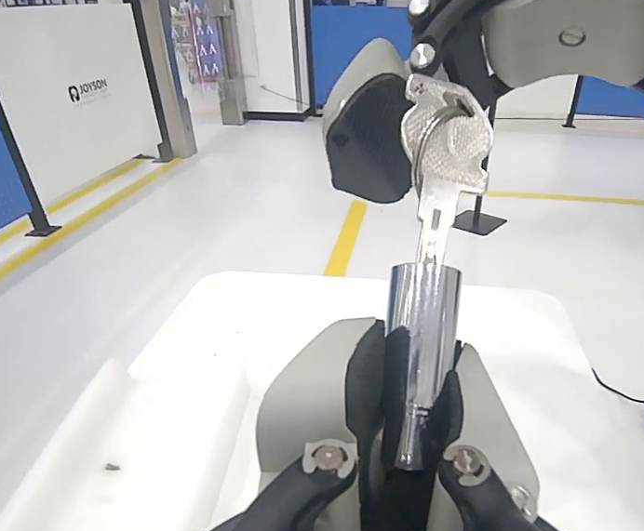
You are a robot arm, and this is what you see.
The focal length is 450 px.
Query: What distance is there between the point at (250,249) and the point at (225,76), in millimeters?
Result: 3187 mm
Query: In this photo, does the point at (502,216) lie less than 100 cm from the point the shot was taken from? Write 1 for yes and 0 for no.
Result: 0
